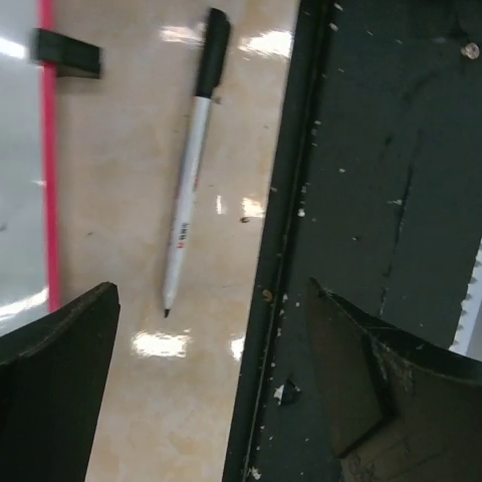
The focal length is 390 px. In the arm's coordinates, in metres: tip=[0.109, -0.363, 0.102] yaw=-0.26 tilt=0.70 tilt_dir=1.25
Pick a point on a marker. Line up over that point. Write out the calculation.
Marker: at (218, 27)
Going straight down, the gripper lands at: (203, 248)
Error right in the picture ≈ 0.008 m
Error up in the picture ≈ 0.118 m
Picture right, in the arm's axes = (cos(yaw), sin(yaw)) = (cos(-0.26), sin(-0.26)) = (0.966, -0.257)
Picture up, in the arm's axes = (-sin(yaw), cos(yaw)) = (0.257, 0.966)
Move = error right · picture right + error up · picture up = 0.008 · (0.966, -0.257) + 0.118 · (0.257, 0.966) = (0.038, 0.112) m
Target = tip + move = (0.109, -0.363) + (0.038, 0.112) = (0.147, -0.251) m
Distance to move = √(0.038² + 0.112²) = 0.118 m
Lined up before moving (within 0.02 m)? 0.118 ≥ 0.02, so no
